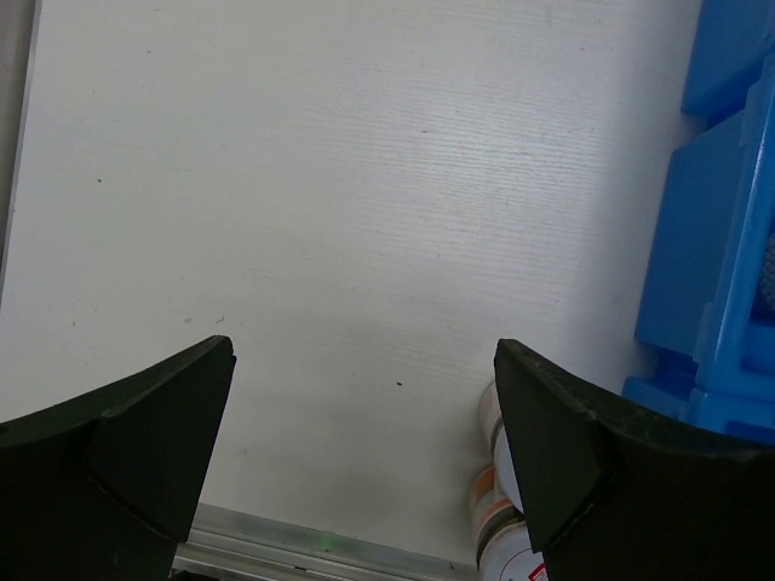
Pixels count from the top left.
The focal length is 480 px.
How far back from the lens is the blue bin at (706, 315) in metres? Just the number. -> 0.218
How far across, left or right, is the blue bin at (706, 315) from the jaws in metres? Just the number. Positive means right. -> +0.157
